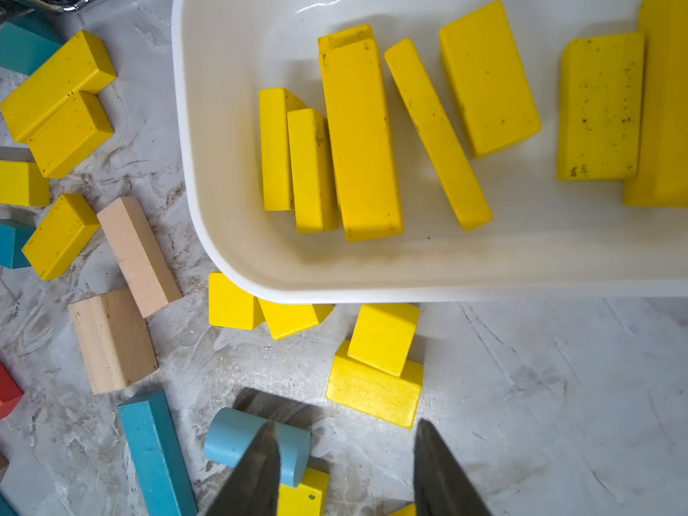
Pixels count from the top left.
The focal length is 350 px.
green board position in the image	can't see any green board
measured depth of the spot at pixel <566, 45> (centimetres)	17.0
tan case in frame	no
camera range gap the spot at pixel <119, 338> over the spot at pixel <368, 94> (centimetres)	6.9
